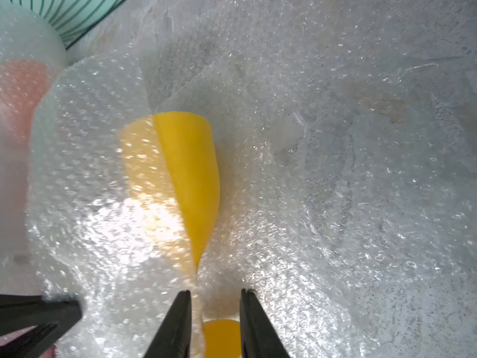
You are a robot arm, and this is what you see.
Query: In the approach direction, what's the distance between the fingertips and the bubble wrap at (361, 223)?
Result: 7.8cm
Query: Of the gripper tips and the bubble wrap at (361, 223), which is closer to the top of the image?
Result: the bubble wrap at (361, 223)
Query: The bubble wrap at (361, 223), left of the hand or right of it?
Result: right
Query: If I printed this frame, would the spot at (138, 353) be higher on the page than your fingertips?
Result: no
